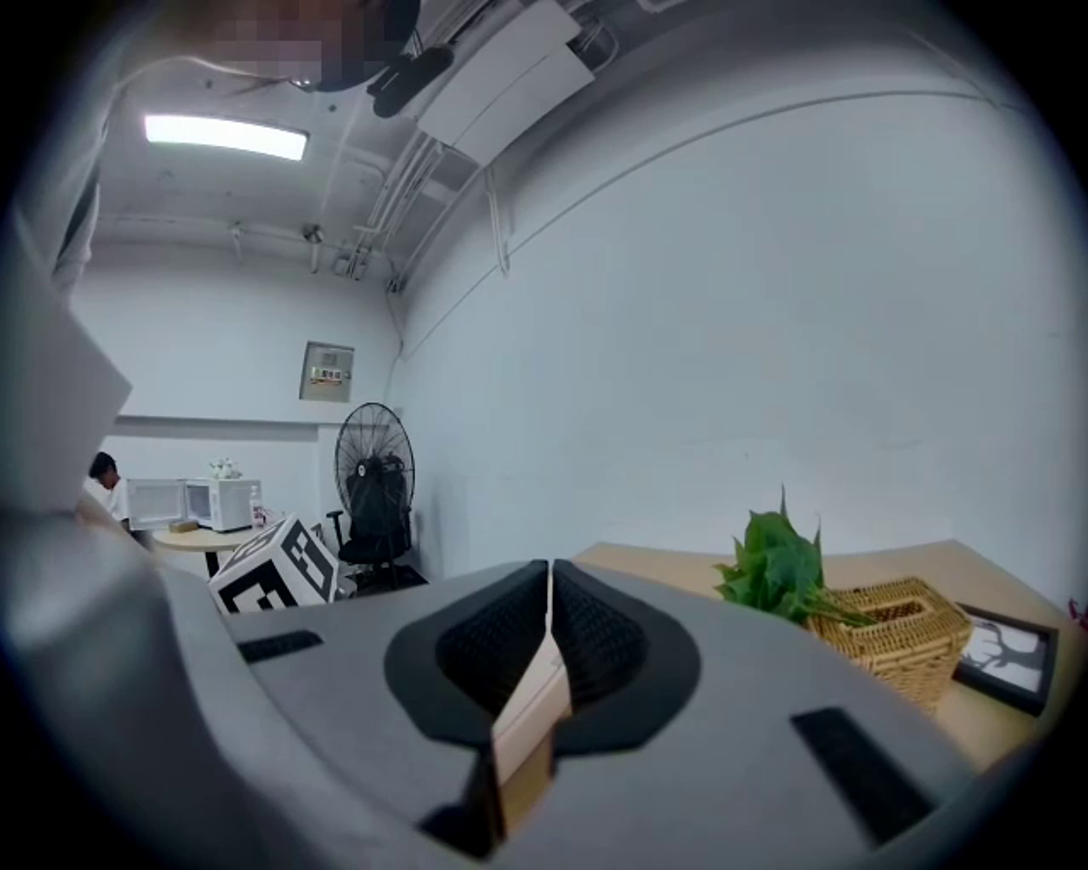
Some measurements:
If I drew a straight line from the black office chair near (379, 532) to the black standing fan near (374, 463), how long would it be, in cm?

The vector from the black office chair near (379, 532) to the black standing fan near (374, 463) has a length of 45.2 cm.

